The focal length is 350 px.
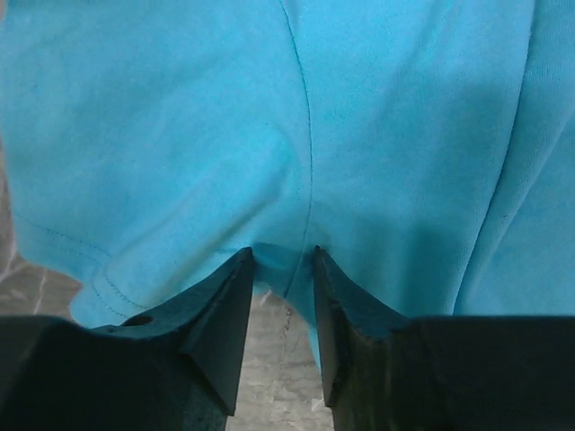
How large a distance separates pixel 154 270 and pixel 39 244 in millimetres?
67

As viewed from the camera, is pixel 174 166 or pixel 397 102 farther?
pixel 174 166

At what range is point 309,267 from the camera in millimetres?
147

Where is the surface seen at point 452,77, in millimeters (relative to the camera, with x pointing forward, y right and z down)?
(114, 51, -44)

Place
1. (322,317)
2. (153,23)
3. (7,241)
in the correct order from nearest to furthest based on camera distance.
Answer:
(322,317)
(153,23)
(7,241)

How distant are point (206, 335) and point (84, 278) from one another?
11.7 centimetres

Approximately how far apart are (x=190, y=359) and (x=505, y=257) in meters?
0.119

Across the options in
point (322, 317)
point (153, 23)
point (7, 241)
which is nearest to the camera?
point (322, 317)

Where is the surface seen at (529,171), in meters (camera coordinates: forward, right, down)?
(0.116, 0.078, -0.014)

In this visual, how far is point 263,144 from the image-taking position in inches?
5.30

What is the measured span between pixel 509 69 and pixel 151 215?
0.143m

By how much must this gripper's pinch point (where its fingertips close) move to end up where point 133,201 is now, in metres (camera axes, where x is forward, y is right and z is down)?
(0.004, -0.065, -0.024)

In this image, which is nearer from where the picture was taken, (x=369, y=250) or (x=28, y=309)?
(x=369, y=250)

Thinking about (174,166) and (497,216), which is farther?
(174,166)

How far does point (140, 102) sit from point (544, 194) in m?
0.154

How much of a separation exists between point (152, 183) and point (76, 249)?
0.050 m

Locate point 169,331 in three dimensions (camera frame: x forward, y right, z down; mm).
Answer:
(65, -23, 22)

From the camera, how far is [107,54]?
13.6 centimetres

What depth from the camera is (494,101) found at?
111mm

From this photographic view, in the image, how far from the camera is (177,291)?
0.144 metres

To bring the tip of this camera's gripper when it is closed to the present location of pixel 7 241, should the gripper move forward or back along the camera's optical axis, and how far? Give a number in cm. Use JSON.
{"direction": "forward", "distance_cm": 2.8}

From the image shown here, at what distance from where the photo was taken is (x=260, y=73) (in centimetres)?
12.7

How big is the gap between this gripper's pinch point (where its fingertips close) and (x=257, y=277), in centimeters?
1.5

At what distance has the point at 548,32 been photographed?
106 millimetres

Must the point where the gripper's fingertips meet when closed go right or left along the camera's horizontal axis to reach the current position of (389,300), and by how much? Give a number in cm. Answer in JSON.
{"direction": "right", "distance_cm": 4.3}

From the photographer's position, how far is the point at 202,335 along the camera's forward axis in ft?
0.239

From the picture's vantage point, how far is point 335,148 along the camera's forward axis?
13.0cm
